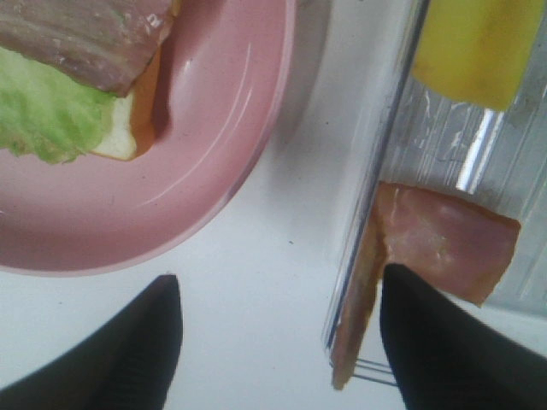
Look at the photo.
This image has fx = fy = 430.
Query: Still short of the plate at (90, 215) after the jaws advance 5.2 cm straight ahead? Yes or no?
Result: yes
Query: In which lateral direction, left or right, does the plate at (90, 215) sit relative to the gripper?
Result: left
